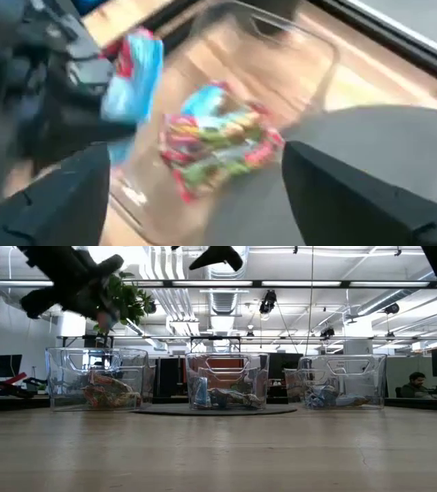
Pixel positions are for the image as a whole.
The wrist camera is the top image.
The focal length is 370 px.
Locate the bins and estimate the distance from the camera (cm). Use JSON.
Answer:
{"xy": [165, 207], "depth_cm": 43.5}

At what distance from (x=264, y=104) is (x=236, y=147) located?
83mm

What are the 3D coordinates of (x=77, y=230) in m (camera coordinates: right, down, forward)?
(-0.029, 0.022, 0.076)

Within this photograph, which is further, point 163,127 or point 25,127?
point 163,127

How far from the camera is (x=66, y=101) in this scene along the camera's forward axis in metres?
0.249

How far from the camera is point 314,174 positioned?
0.093 meters

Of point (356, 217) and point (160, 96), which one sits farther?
point (160, 96)

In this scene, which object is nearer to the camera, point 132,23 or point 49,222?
point 49,222

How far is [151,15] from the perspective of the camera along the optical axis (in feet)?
1.924

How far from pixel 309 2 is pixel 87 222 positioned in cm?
53.7

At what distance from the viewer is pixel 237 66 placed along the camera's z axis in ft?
1.711

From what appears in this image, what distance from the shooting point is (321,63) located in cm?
49.9

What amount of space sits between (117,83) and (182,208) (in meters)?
0.207

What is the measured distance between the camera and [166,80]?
53.2 centimetres

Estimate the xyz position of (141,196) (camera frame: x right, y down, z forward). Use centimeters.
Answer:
(-9.4, 8.9, 44.6)

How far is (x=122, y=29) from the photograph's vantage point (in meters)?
0.599

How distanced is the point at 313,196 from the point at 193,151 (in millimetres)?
335

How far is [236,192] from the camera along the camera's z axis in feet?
1.408
